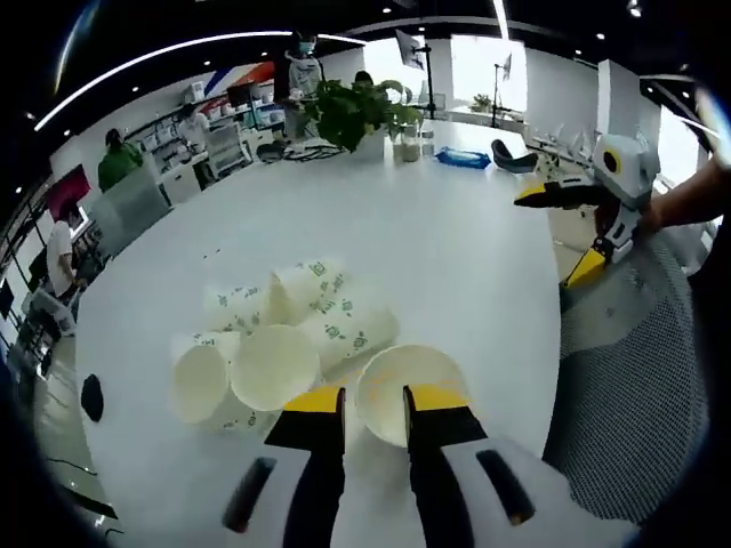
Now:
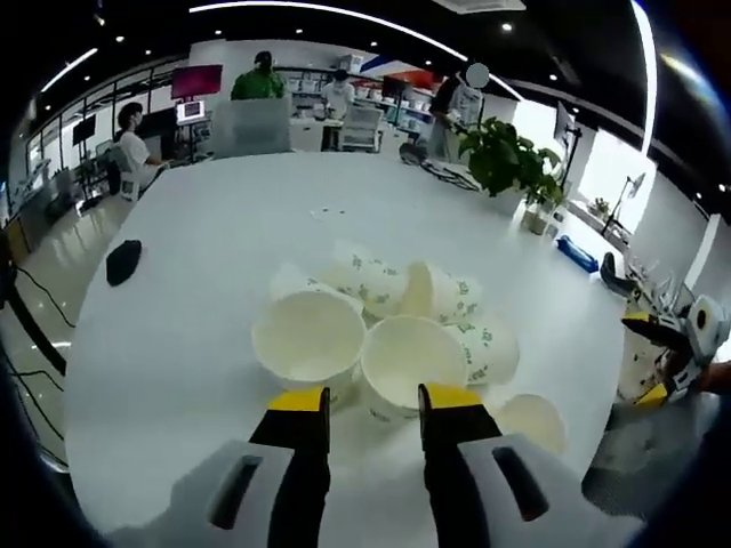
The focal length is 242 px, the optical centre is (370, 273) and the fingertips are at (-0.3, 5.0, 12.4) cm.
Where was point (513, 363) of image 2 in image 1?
[388, 317]
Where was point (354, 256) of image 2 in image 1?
[219, 296]
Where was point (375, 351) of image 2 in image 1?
[242, 375]
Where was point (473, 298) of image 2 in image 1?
[334, 272]
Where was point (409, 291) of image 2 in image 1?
[271, 300]
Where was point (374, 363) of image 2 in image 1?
[245, 385]
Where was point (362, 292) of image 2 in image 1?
[240, 321]
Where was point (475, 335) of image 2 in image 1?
[337, 309]
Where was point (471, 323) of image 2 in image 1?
[330, 300]
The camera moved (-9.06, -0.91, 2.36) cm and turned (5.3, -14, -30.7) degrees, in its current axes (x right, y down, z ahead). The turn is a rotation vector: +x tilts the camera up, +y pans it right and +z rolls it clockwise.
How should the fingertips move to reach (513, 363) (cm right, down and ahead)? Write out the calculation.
In image 1: (388, 317)
Lens distortion: too large to triangulate
Depth ≈ 18.8 cm
Right of the camera ≈ 13.4 cm
Down from the camera ≈ 8.5 cm
From the fingertips = (right, down, depth) - fingertips = (13.4, 8.5, 18.8) - (-0.3, 5.0, 12.4) = (13.7, 3.5, 6.4) cm
Would closing now pinch that exact spot? no
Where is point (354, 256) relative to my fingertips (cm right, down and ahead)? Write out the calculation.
In image 1: (219, 296)
Lens distortion: too large to triangulate
Depth ≈ 24.8 cm
Right of the camera = (x - centre x) · depth / focal length = (354 - 370) · 24.8 / 242 = -1.6 cm
Down from the camera = (y - centre y) · depth / focal length = (256 - 273) · 24.8 / 242 = -1.7 cm
From the fingertips = (right, down, depth) - fingertips = (-1.6, -1.7, 24.8) - (-0.3, 5.0, 12.4) = (-1.3, -6.7, 12.4) cm
Would closing now pinch that exact spot? no
